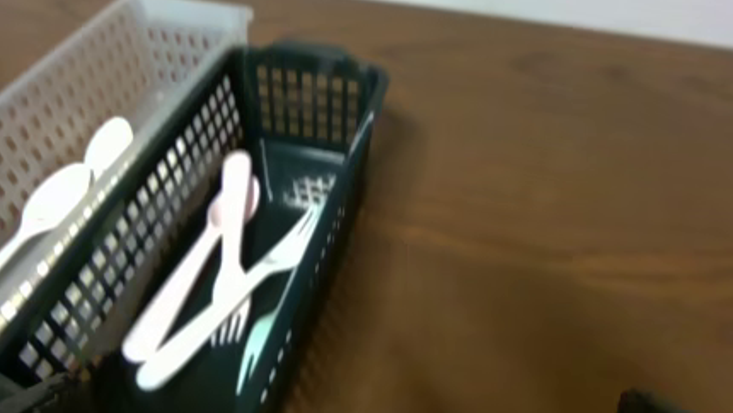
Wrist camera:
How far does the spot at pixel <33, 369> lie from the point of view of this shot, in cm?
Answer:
26.5 cm
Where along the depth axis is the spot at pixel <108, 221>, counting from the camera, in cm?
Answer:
30.8 cm
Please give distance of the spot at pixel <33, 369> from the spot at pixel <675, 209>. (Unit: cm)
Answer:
44.2 cm
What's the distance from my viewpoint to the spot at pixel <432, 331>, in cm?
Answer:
35.3 cm
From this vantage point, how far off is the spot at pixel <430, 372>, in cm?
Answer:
33.4 cm
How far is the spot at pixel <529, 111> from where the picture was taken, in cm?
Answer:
51.1 cm
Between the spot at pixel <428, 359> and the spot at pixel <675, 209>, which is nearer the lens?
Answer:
the spot at pixel <428, 359>
